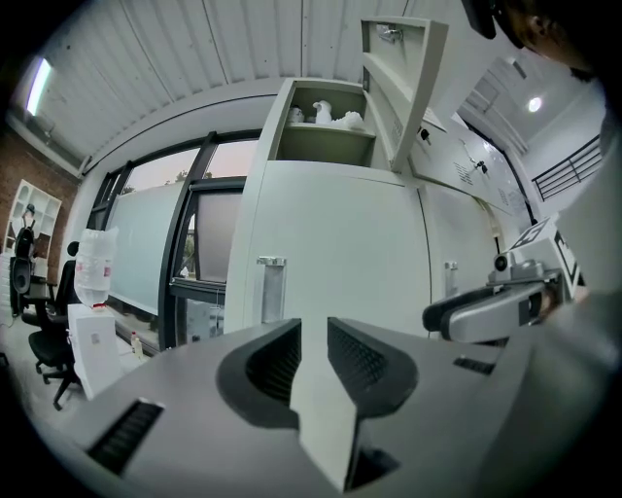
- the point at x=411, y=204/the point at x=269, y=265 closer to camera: point at x=269, y=265
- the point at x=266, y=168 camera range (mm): 239
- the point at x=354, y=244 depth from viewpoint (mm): 213
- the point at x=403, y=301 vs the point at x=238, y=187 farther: point at x=238, y=187
